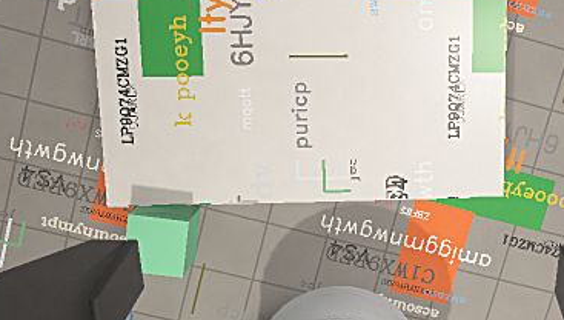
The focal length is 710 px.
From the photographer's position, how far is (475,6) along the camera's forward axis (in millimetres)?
360

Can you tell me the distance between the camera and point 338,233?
41.1 cm

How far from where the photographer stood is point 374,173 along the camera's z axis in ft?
1.256

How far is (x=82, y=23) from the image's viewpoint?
402 millimetres

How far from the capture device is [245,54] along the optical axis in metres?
0.377

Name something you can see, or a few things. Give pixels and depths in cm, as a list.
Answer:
- book (298,60): 37.5 cm
- cube (165,237): 38.8 cm

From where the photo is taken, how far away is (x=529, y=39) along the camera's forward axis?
14.90 inches

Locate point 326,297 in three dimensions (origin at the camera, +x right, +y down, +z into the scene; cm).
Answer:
(2.6, 7.8, 40.2)

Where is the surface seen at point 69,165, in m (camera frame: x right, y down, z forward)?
(-0.114, 0.003, 0.418)

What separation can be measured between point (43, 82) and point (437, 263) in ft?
0.790

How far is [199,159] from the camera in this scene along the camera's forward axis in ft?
1.281

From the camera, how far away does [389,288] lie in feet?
1.361
